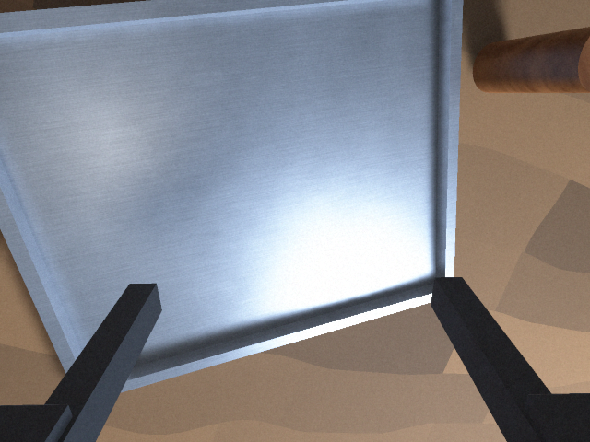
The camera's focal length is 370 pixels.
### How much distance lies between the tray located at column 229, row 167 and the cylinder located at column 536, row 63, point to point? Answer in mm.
140 mm

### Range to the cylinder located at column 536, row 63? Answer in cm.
15.7 cm

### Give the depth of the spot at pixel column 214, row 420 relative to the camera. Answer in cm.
21.9 cm

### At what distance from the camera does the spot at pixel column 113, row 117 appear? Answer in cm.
15.2 cm

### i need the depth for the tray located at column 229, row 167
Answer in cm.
17.1 cm

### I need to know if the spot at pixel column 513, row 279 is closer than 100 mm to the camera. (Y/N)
N

